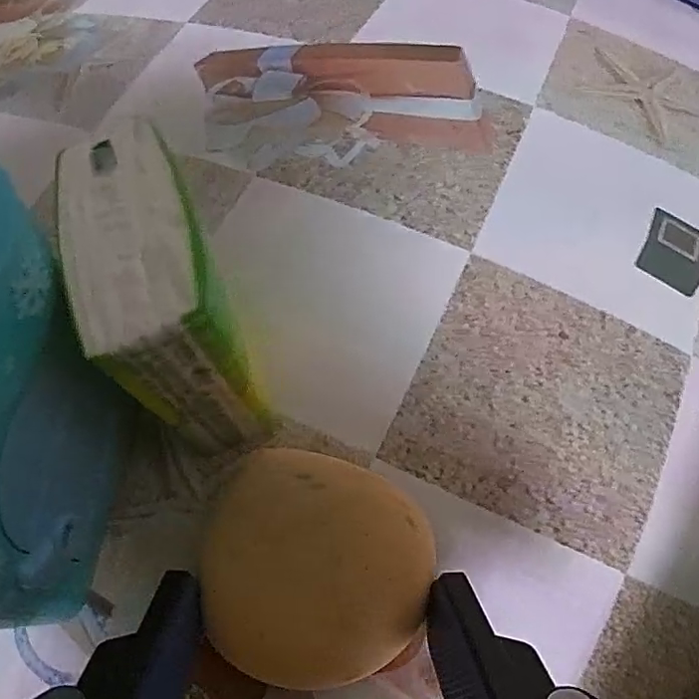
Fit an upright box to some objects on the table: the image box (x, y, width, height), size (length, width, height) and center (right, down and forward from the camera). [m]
1. green white small box: [56, 119, 216, 331]; [0.048, 0.023, 0.063]; [-0.034, -0.008, 0.122] m

